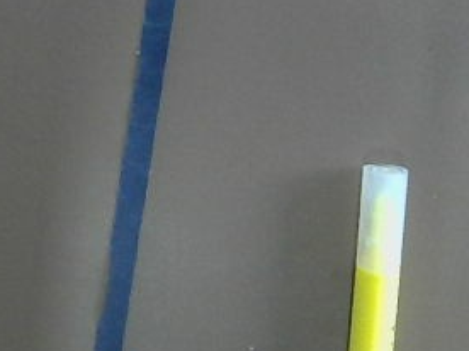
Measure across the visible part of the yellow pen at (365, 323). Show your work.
Real span ≈ 1.5 cm
Edge pixels: (350, 322), (394, 326)
Span in pixels = sqrt((394 - 350)^2 + (326 - 322)^2) = 44 px
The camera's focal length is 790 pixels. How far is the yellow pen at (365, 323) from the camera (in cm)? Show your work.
Distance = focal length * real span / span in pixels = 790 * 1.5 / 44 = 26.9 cm
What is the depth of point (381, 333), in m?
0.28
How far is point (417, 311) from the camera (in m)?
0.29
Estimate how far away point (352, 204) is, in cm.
28.2
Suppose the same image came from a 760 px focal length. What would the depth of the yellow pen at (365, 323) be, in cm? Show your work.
Distance = focal length * real span / span in pixels = 760 * 1.5 / 44 = 25.9 cm
